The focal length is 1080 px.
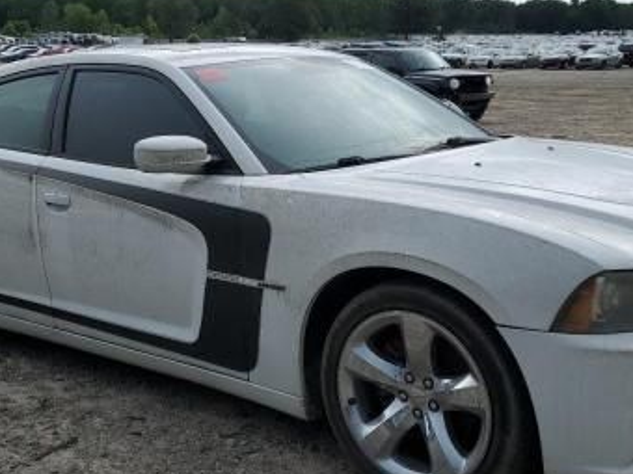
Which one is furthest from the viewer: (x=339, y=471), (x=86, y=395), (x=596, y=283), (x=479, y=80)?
(x=479, y=80)

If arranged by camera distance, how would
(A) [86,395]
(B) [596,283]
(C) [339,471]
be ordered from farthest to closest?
(A) [86,395], (C) [339,471], (B) [596,283]

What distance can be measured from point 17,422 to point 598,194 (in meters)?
2.51

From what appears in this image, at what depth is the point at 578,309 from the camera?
3.05 metres

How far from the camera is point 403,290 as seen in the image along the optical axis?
3.40 m

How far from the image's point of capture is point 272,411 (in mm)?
4443

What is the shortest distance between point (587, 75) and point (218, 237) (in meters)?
54.4

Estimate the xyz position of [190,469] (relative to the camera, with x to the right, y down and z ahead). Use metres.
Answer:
(-0.46, 0.85, 3.91)

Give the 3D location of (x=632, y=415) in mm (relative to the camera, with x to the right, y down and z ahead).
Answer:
(896, 508, 3049)

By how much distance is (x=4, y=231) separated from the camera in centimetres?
488

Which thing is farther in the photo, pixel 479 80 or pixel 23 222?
pixel 479 80

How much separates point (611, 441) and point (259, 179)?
1.56m

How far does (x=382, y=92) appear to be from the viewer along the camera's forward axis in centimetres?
482

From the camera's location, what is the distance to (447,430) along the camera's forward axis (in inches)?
134

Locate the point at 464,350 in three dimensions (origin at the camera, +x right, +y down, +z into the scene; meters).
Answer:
(0.45, 0.35, 3.27)

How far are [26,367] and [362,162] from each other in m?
2.11

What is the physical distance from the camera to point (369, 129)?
4.39m

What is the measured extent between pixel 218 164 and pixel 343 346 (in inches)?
35.9

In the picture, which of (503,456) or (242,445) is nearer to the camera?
(503,456)

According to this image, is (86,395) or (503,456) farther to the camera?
(86,395)

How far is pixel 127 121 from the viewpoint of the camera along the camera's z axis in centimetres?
451

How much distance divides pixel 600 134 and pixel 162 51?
13952mm

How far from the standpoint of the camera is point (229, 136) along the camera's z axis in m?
4.09
